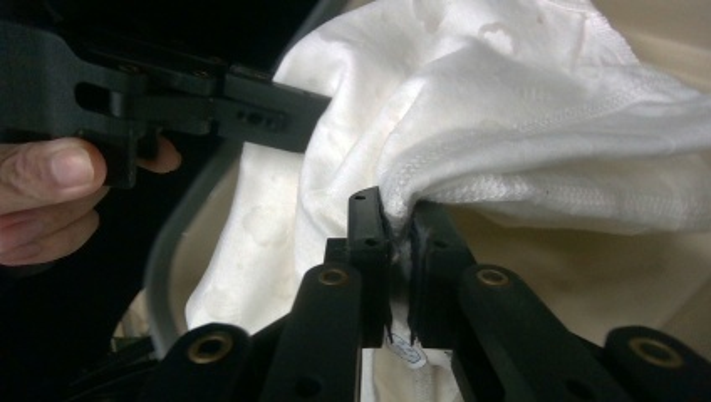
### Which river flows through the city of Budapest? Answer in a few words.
The Danube

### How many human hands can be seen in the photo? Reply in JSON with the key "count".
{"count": 1}

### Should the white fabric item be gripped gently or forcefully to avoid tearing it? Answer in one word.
Gently

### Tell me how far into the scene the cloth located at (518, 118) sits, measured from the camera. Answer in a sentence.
The photo places the cloth located at (518, 118) at a depth of 11.1 centimeters.

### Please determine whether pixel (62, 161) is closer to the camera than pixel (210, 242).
yes

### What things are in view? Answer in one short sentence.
There is a white cloth garment, black gripper jaws, another black gripping tool, part of a hand and a beige container.

